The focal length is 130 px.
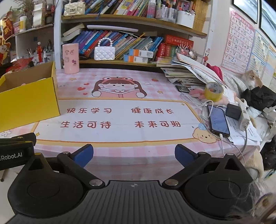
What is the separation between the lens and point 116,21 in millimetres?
632

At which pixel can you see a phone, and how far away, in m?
(218, 120), 0.374 m

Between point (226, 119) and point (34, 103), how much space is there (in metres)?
0.607

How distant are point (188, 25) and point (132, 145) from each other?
0.748 m

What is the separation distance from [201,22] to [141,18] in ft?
1.368

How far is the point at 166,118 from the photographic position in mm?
379

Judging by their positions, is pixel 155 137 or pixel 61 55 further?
pixel 61 55

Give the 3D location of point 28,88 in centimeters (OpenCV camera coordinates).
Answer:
(-25.6, -6.5, 23.2)

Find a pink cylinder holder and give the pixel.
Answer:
(71,58)

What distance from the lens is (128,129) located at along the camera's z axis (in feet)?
1.058

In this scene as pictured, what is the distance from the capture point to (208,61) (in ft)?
3.331

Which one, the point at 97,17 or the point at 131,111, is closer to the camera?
the point at 131,111

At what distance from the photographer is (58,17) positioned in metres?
0.477

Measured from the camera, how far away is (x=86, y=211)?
0.037 m

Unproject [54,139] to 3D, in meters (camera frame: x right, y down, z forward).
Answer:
(-0.186, 0.059, 0.259)

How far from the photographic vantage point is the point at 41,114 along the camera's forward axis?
28.8 cm

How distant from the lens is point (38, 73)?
0.381m

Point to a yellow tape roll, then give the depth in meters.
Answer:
(213,91), 0.479 meters

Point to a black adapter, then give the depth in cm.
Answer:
(233, 111), 40.4 cm

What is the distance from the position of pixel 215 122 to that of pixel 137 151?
0.286 metres

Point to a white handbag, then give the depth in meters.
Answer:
(104, 51), 0.676 meters

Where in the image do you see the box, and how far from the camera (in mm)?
(29, 101), 251 mm

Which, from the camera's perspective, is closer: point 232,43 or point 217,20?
point 217,20
